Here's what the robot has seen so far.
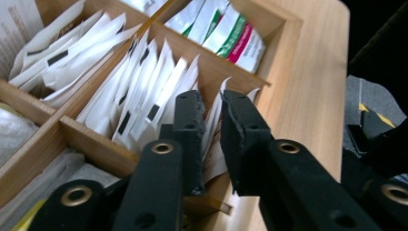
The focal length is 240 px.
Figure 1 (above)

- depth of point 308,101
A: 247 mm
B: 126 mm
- A
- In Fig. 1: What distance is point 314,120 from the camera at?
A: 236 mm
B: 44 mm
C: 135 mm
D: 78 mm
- A
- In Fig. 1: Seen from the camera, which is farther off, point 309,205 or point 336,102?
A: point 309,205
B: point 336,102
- B
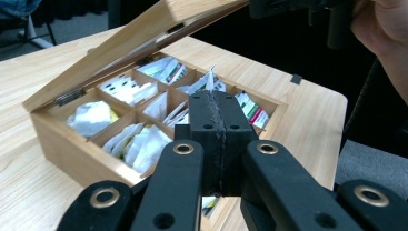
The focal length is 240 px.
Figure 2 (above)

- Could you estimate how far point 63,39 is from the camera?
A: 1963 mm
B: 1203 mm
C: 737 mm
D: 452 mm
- A
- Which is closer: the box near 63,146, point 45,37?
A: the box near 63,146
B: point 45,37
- A
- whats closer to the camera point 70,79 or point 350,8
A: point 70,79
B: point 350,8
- A
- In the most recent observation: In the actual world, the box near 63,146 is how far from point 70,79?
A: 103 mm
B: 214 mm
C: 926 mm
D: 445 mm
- A
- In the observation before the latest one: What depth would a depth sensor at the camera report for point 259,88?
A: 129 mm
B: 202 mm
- A
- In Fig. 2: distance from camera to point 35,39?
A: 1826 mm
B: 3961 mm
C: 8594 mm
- A
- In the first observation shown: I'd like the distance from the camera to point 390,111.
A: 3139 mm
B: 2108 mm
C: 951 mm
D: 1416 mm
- D
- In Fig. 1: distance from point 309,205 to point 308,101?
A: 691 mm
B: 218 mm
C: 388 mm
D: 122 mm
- B
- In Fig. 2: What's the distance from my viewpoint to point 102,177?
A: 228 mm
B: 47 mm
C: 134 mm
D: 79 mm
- A
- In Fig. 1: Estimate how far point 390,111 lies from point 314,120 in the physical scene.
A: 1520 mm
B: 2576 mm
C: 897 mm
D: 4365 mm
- A
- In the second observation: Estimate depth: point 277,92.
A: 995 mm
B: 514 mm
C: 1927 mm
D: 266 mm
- B
